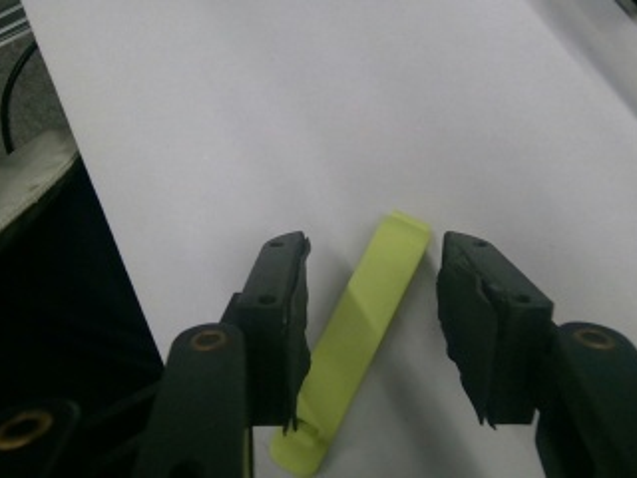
Looking at this photo, what's the depth of the yellow-green flat plastic strip at pixel column 363, row 321? No need to be exact. Answer: 10 cm
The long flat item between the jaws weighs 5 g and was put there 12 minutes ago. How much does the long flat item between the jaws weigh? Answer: It weighs 5 g.
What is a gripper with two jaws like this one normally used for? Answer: Grasping and holding objects
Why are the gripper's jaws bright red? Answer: The gripper's jaws aren't bright red; they are dark grey or black.
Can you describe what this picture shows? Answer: A dark two-jawed gripper is open around a flat yellow-green strip lying on a white surface.
